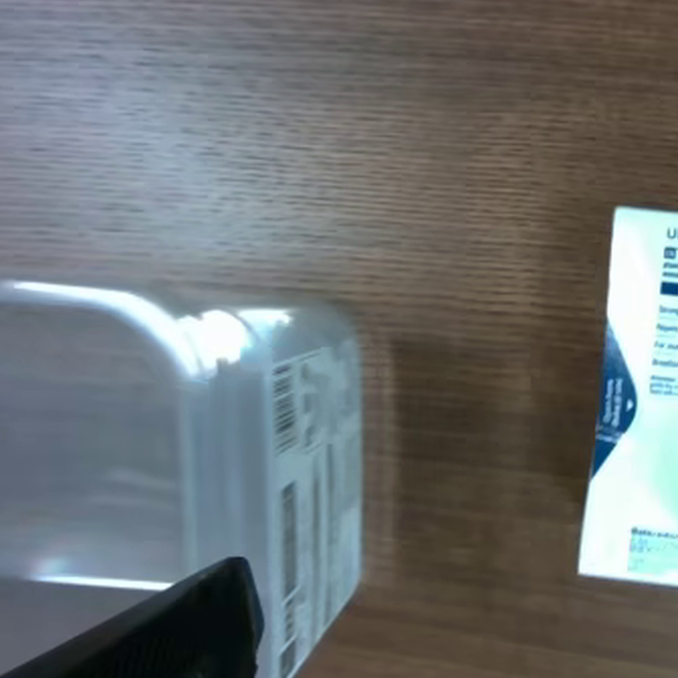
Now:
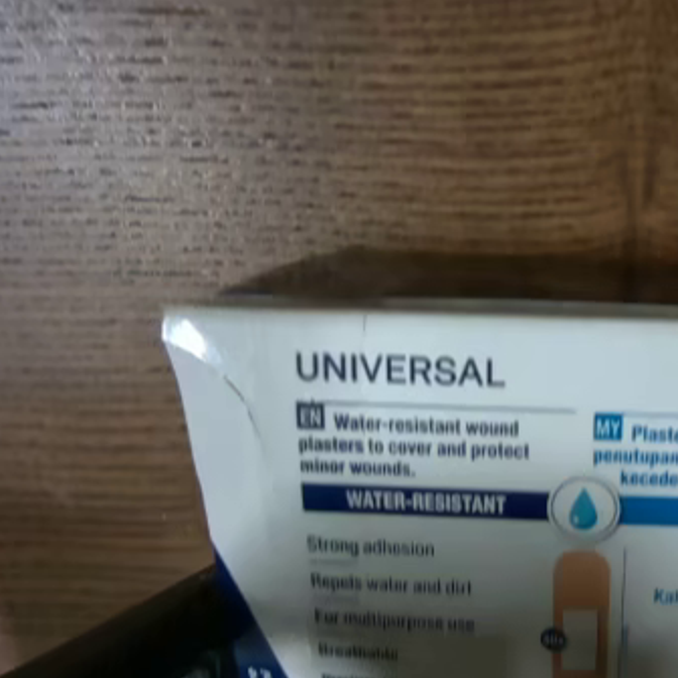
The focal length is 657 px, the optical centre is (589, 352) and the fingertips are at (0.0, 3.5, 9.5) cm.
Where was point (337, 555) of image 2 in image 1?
[670, 315]
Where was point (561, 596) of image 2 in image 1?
out of view
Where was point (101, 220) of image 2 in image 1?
[518, 192]
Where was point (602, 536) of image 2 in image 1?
out of view
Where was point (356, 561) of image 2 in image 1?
out of view
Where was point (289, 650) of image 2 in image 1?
[638, 362]
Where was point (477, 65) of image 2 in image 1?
out of view
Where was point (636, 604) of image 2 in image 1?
out of view
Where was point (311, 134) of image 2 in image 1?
[629, 159]
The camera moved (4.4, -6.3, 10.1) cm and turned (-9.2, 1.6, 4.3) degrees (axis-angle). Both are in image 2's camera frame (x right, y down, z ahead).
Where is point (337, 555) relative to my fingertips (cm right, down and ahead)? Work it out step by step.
In image 1: (670, 315)
Lens distortion: small
Without the rotation = (670, 315) rotated by (9.2, -1.6, -4.3) degrees = (646, 202)
Disparity in y = 202 − 555 = -353 px
Pixels from centre = 202 − 352 = -150 px
Depth = (focal length × move down − pixels from centre × move ahead) ÷ disparity = (657 × (-6.3) − (-150) × 10.1) ÷ (-353) = (-4139.1 − (-1515)) ÷ (-353) = -2624.1 ÷ (-353) = 7.4 cm
Right of the camera = (x − centre x) × depth ÷ focal length = (337 − 589) × 7.4 ÷ 657 = -2.8 cm
Down from the camera = (y − centre y) × depth ÷ focal length = (555 − 352) × 7.4 ÷ 657 = 2.3 cm
Offset = (right, down, depth) − fingertips = (-2.8, 2.3, 7.4) − (0.0, 3.5, 9.5) = (-2.8, -1.2, -2.1) cm
Would the fingertips close on that exact spot? no
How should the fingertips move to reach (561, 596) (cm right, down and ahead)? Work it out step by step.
In image 1: out of view, so can't triangulate
Depth ≈ 7.6 cm
Right of the camera = (x − centre x) × depth ÷ focal length = (561 − 589) × 7.6 ÷ 657 = -0.3 cm
Down from the camera = (y − centre y) × depth ÷ focal length = (596 − 352) × 7.6 ÷ 657 = 2.8 cm
Offset = (right, down, depth) − fingertips = (-0.3, 2.8, 7.6) − (0.0, 3.5, 9.5) = (-0.3, -0.7, -1.9) cm
Would the fingertips close on that exact spot? maybe
